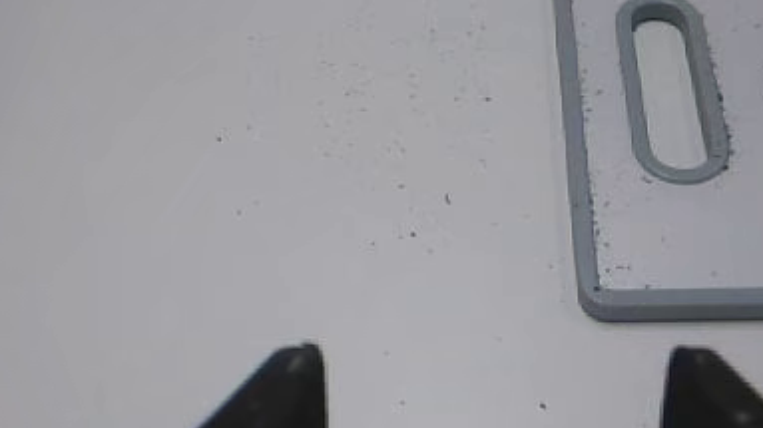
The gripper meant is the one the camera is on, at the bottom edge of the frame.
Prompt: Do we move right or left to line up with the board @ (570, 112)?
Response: right

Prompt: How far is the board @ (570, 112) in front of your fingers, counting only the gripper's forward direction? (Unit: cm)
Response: 30.7 centimetres

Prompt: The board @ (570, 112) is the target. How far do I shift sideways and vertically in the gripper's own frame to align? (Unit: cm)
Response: 3.8 centimetres right, then 5.7 centimetres down

